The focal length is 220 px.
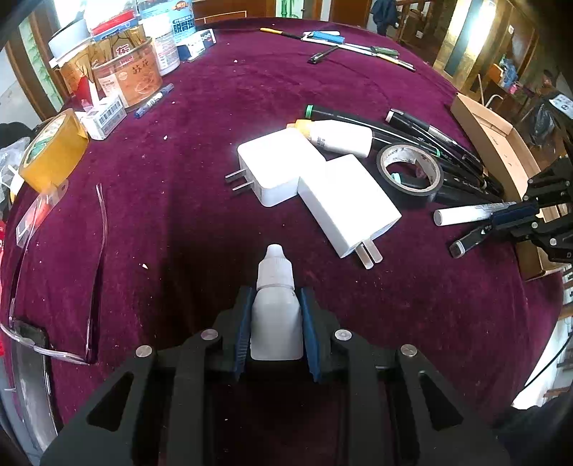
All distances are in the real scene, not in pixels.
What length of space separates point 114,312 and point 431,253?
0.236m

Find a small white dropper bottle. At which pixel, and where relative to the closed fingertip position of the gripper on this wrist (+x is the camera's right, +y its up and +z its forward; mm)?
(275, 323), offset (0, -7, -31)

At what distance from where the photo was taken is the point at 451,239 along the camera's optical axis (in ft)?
0.483

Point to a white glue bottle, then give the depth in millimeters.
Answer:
(337, 138), 157 millimeters

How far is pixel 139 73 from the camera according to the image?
0.170 metres

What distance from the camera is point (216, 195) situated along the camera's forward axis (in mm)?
154

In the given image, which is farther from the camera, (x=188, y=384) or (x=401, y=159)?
(x=401, y=159)

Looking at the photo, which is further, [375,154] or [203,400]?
[375,154]

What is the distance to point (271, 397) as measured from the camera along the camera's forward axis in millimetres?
101

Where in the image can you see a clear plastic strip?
(105, 228)

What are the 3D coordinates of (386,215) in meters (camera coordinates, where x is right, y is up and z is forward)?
(0.068, 0.013, 0.124)

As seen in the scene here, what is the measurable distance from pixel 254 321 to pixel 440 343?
0.444 ft

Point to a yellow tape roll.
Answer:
[54, 151]

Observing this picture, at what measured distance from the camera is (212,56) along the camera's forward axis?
26.7 cm

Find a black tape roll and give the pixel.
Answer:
[408,172]

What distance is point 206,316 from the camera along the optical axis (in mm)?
120

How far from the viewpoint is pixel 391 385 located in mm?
59

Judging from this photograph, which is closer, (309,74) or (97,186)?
(97,186)

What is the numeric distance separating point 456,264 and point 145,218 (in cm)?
25.2

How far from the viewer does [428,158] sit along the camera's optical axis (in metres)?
0.143

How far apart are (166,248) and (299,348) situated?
10.4 centimetres

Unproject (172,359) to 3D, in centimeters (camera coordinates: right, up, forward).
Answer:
(-3.9, -4.6, 6.7)
